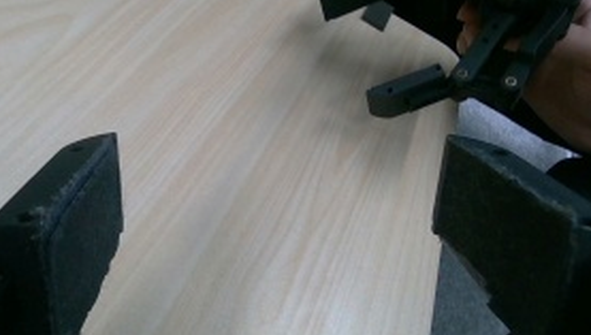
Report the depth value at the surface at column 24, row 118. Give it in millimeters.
192 mm

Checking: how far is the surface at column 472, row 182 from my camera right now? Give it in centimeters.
9.3 cm

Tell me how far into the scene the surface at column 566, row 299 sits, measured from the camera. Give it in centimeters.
7.4 cm

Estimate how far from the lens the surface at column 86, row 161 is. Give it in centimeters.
8.0 cm

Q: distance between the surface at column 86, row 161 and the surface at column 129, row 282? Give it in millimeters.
106 mm

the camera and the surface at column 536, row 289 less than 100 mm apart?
Yes

